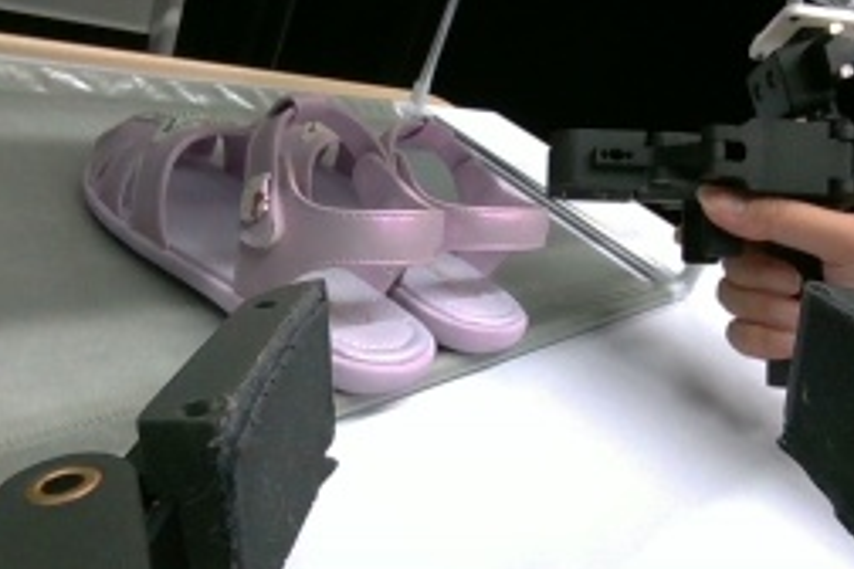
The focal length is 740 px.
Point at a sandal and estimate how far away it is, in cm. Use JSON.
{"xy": [266, 204], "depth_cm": 22.8}
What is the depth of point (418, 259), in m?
0.23
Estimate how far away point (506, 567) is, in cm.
22.1
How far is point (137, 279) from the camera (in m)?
0.26
